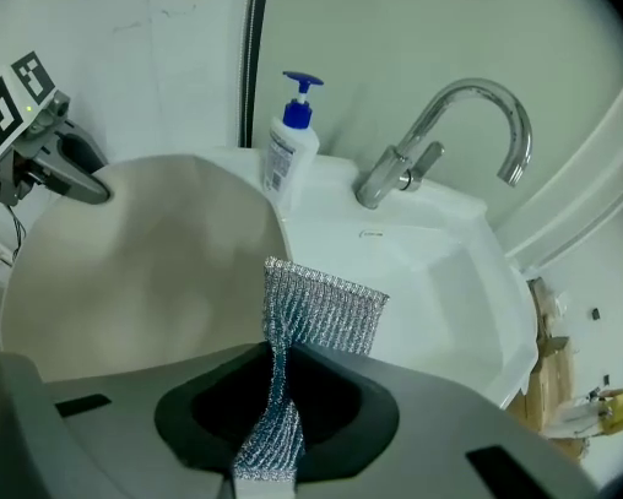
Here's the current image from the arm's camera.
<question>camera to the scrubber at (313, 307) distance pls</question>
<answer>11.1 cm.</answer>
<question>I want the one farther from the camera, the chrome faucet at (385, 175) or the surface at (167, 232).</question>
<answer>The chrome faucet at (385, 175).</answer>
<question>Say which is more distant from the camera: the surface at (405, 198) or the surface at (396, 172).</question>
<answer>The surface at (405, 198).</answer>
